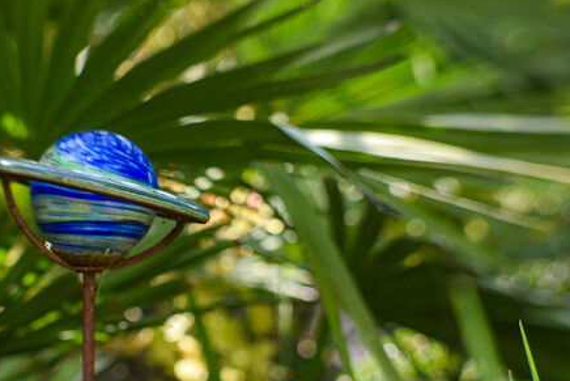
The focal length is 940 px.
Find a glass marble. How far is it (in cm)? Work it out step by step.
Location: (92, 208)
Edge pixels: (79, 257), (109, 132)
Apparent size = √((109 − 79)² + (257 − 132)²) = 129 px
Actual size ≈ 3.8 cm
Distance = focal length × actual size ÷ apparent size = 940 × 3.8 ÷ 129 = 27.7 cm
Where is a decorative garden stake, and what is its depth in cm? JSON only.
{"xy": [84, 240], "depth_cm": 27.6}
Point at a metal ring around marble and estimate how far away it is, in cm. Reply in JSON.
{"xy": [96, 187], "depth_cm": 26.1}
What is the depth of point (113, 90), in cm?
34.7
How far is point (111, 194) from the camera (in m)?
0.264
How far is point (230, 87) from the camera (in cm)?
35.5
